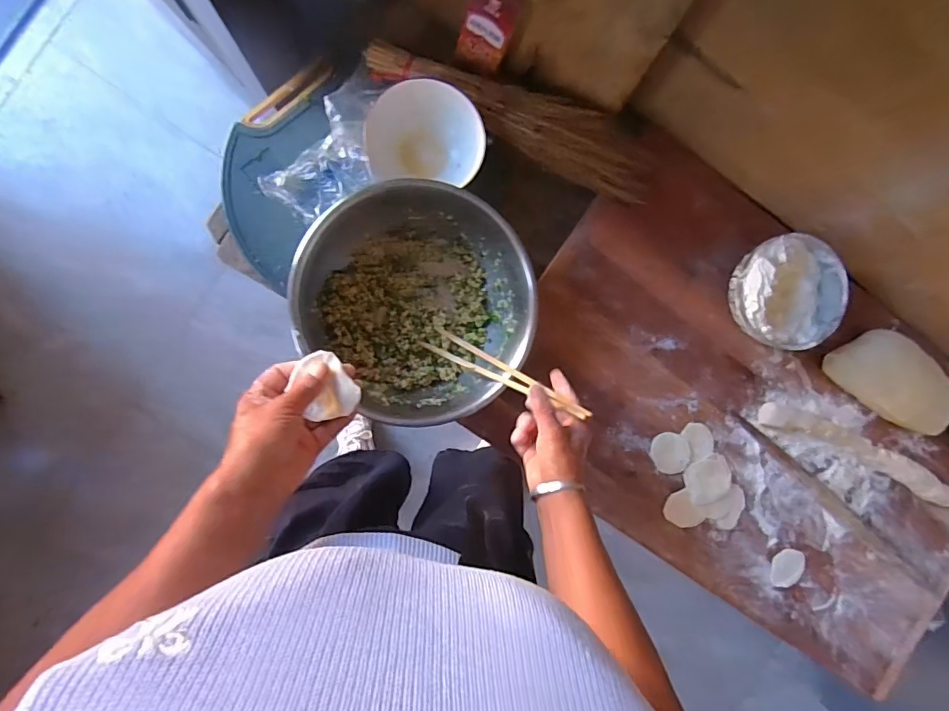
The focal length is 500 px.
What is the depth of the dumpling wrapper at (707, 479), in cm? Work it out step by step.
Opposite edges: (685, 487), (728, 465)
Physical size ≈ 6.8 cm
Size in pixels = √((728 − 685)² + (487 − 465)²) = 48 px
Distance from the camera = focal length × physical size / size in pixels = 500 × 6.8 / 48 = 70.8 cm
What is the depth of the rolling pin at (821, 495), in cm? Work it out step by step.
Opposite edges: (731, 412), (923, 585)
Physical size ≈ 36.6 cm
Size in pixels = √((923 − 731)² + (585 − 412)²) = 258 px
Distance from the camera = focal length × physical size / size in pixels = 500 × 36.6 / 258 = 70.9 cm
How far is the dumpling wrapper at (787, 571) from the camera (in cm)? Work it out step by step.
Opposite edges: (787, 547), (787, 588)
Physical size ≈ 5.9 cm
Size in pixels = 588 − 547 = 41 px
Distance from the camera = focal length × physical size / size in pixels = 500 × 5.9 / 41 = 72.0 cm
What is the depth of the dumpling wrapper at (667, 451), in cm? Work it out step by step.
Opposite edges: (669, 431), (669, 475)
Physical size ≈ 6.0 cm
Size in pixels = 475 − 431 = 44 px
Distance from the camera = focal length × physical size / size in pixels = 500 × 6.0 / 44 = 68.2 cm
